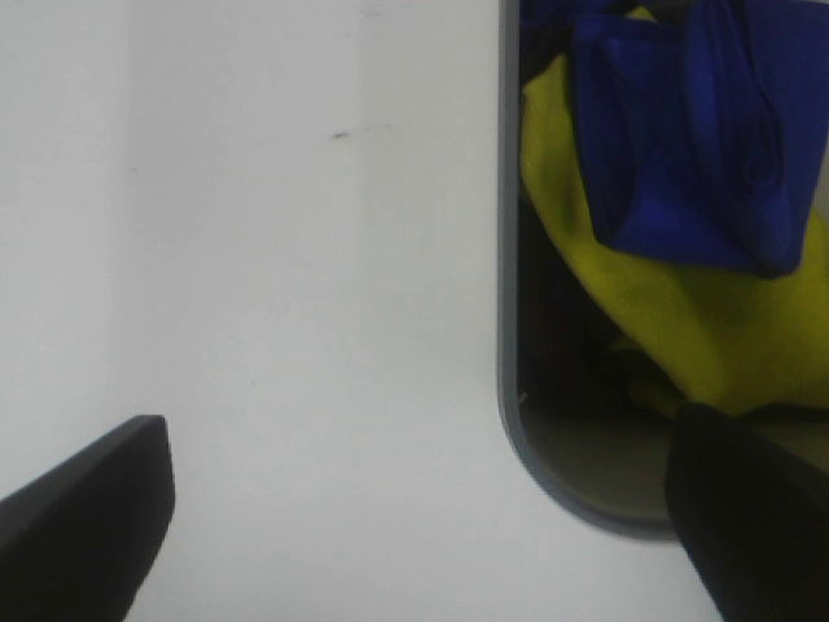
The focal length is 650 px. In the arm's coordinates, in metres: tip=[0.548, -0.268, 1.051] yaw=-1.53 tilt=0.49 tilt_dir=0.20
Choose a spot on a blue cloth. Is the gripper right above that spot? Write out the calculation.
Blue cloth: at (687, 130)
Where the gripper would land: (440, 390)
Gap right in the image ≈ 0.127 m
Gap up in the image ≈ 0.137 m
Image right, in the arm's axes = (cos(yaw), sin(yaw)) = (cos(-1.53), sin(-1.53)) = (0.041, -0.999)
Image up, in the arm's axes = (-sin(yaw), cos(yaw)) = (0.999, 0.041)
Move = gap right × image right + gap up × image up = 0.127 × (0.041, -0.999) + 0.137 × (0.999, 0.041) = (0.142, -0.121) m
Goal = tip + move = (0.548, -0.268) + (0.142, -0.121) = (0.690, -0.389) m
Distance to move = √(0.142² + (-0.121)²) = 0.187 m
Lined up (within 0.02 m)? 0.187 ≥ 0.02, so no
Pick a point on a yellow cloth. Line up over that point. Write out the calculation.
Yellow cloth: at (648, 298)
Where the gripper would land: (440, 390)
Gap right in the image ≈ 0.110 m
Gap up in the image ≈ 0.053 m
Image right, in the arm's axes = (cos(yaw), sin(yaw)) = (cos(-1.53), sin(-1.53)) = (0.041, -0.999)
Image up, in the arm's axes = (-sin(yaw), cos(yaw)) = (0.999, 0.041)
Move = gap right × image right + gap up × image up = 0.110 × (0.041, -0.999) + 0.053 × (0.999, 0.041) = (0.057, -0.108) m
Goal = tip + move = (0.548, -0.268) + (0.057, -0.108) = (0.605, -0.376) m
Distance to move = √(0.057² + (-0.108)²) = 0.122 m
Lined up to begin with (within 0.02 m)? 0.122 ≥ 0.02, so no
